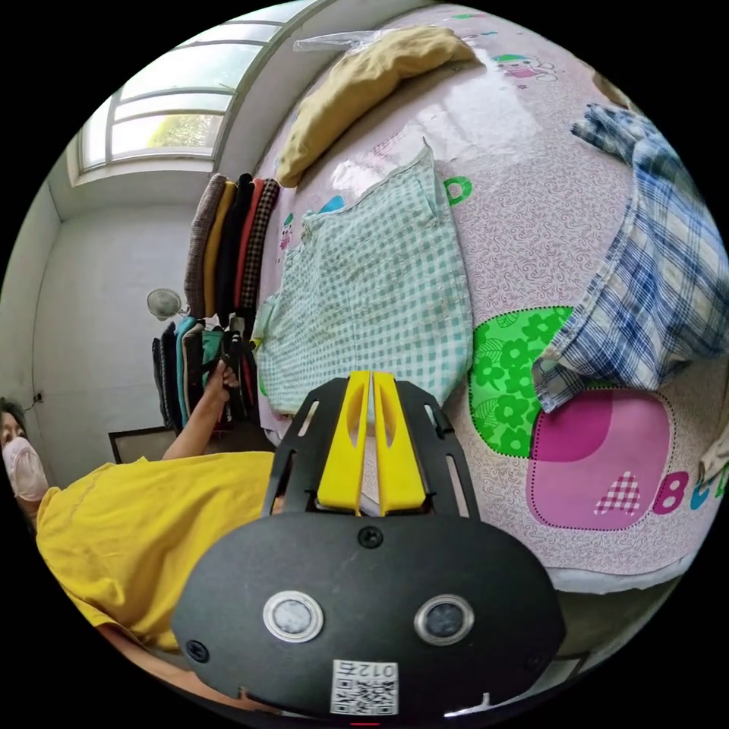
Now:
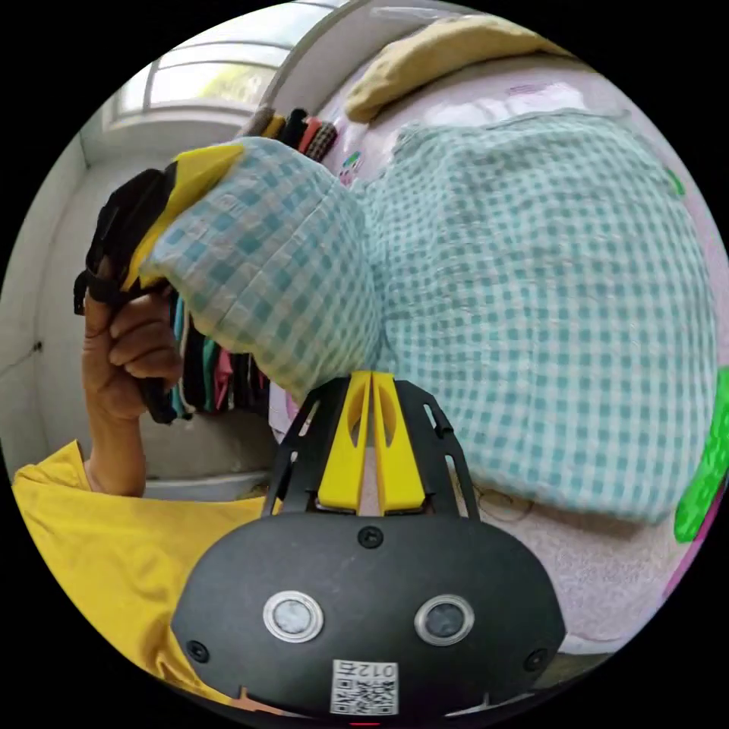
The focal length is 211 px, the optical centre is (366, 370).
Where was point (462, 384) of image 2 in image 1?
[337, 359]
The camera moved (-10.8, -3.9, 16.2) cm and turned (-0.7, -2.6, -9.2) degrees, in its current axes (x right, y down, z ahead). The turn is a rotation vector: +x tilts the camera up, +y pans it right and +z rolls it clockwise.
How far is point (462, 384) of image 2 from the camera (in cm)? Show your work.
In image 1: (337, 359)
Lens distortion: small
Without the rotation = (337, 359) rotated by (0.7, 2.6, 9.2) degrees = (349, 353)
Disparity in x = 349 - 462 = -113 px
Pixels from centre = 349 - 366 = -17 px
Depth = (focal length · move right - pixels from centre · move ahead) / disparity = (211 · (-10.8) - (-17) · 16.2) / (-113) = (-2278.8 - (-275.4)) / (-113) = -2003.4 / (-113) = 17.7 cm
